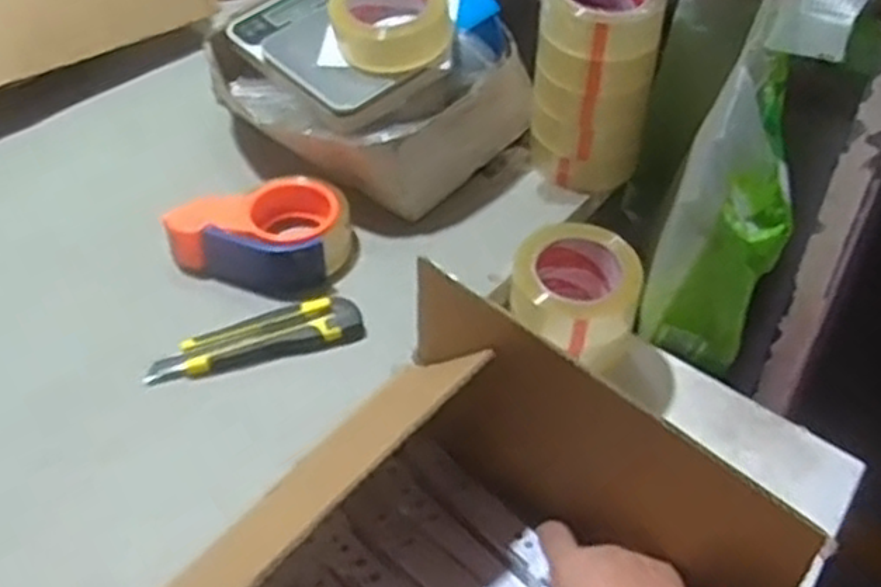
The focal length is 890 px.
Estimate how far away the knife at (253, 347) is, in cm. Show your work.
Edges: (146, 370), (362, 315)
Real span across the view: about 18.2 cm
Span in the image = sqrt((362 - 146)^2 + (370 - 315)^2) = 223 px
Distance = focal length * real span / span in the image = 890 * 18.2 / 223 = 72.6 cm
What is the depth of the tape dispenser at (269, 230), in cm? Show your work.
Edges: (172, 260), (350, 215)
Real span across the view: about 16.1 cm
Span in the image = sqrt((350 - 172)^2 + (260 - 215)^2) = 184 px
Distance = focal length * real span / span in the image = 890 * 16.1 / 184 = 77.9 cm
